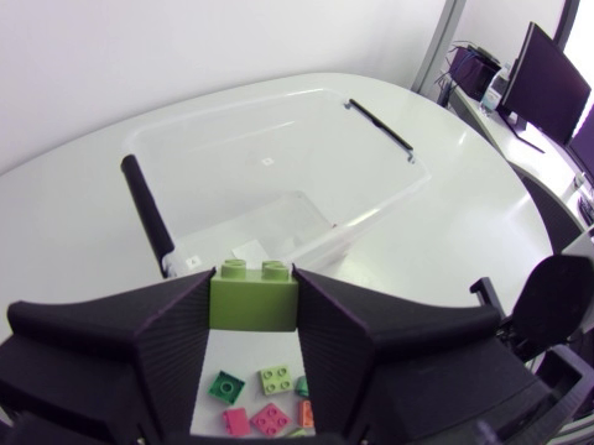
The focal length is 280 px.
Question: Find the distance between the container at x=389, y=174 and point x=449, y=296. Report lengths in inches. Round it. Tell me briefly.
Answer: The distance from the container at x=389, y=174 to point x=449, y=296 is 10 inches.

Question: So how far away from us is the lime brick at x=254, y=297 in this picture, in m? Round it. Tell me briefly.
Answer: The depth of the lime brick at x=254, y=297 is 0.10 metres.

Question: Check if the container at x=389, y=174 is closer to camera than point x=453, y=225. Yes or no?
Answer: Yes.

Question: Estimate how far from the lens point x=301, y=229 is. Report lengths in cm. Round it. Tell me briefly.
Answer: Point x=301, y=229 has a depth from the camera of 42 centimetres.

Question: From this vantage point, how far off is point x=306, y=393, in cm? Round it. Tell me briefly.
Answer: The depth of point x=306, y=393 is 27 centimetres.

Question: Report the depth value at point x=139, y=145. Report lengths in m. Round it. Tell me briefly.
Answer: In camera coordinates, point x=139, y=145 has a depth of 0.23 metres.

